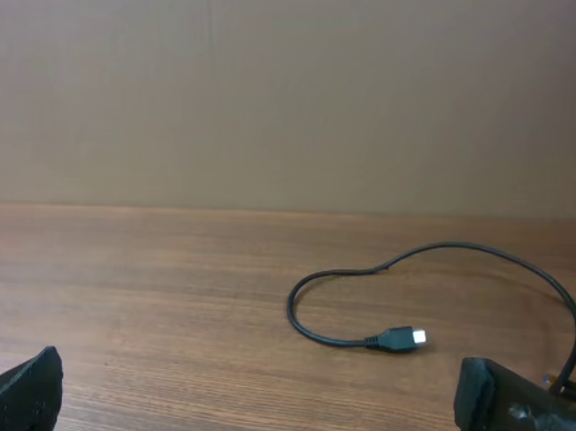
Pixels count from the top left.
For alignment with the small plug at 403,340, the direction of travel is right.
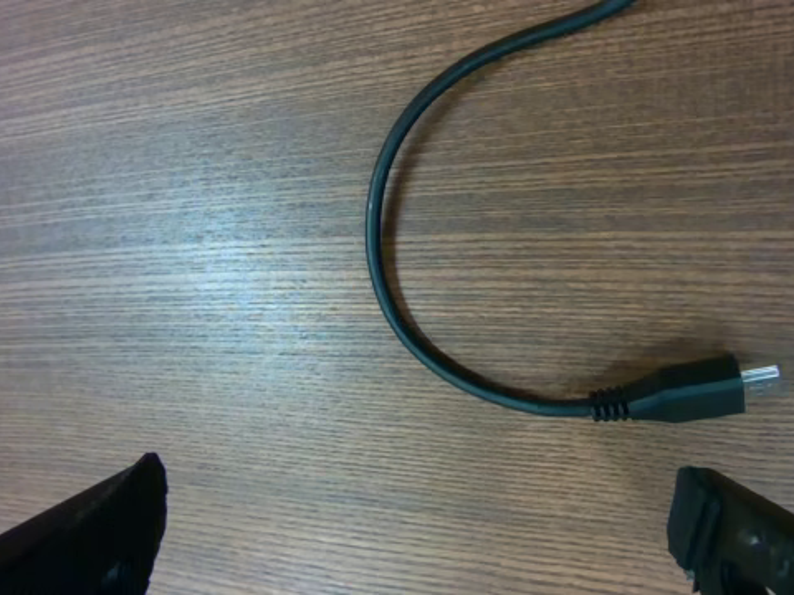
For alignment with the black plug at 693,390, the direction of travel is right.
